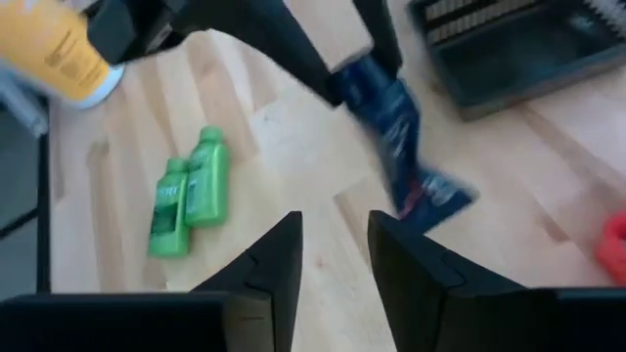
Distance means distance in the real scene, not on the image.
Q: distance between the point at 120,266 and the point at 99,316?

343 mm

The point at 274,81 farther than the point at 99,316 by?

312 mm

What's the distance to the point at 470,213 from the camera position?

238 mm

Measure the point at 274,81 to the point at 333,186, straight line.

143 mm

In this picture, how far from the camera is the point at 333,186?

282 mm

